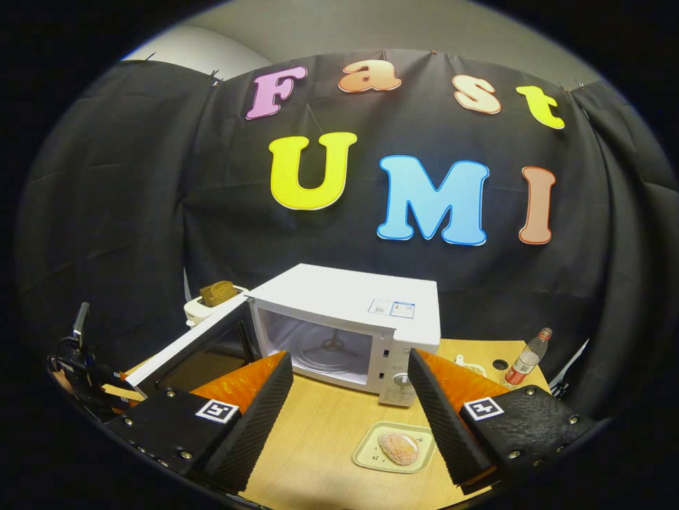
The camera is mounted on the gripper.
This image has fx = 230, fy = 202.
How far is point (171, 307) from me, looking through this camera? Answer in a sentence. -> From the viewpoint of this photo, point (171, 307) is 76.3 centimeters away.
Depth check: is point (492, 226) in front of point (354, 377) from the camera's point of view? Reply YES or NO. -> NO.
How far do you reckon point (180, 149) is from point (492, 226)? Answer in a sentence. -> As the crow flies, point (180, 149) to point (492, 226) is 129.0 centimeters.
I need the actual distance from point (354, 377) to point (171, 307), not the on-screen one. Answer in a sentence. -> The distance separating point (354, 377) and point (171, 307) is roughly 83.9 centimeters.
